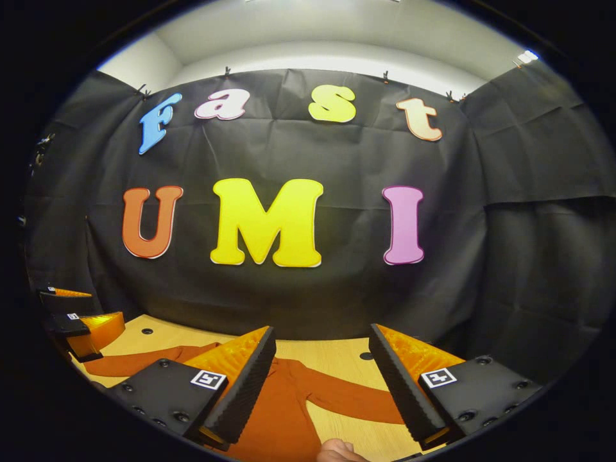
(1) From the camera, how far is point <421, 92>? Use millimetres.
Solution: It's roughly 490 millimetres from the lens.
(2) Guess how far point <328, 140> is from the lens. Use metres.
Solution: Maybe 0.498 metres.
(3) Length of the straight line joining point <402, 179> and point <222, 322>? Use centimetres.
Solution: Roughly 66.9 centimetres in a straight line.
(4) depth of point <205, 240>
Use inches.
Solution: Maybe 19.1 inches.
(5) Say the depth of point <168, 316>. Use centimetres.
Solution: Estimated at 46.8 centimetres.
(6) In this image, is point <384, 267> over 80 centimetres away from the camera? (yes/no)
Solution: no
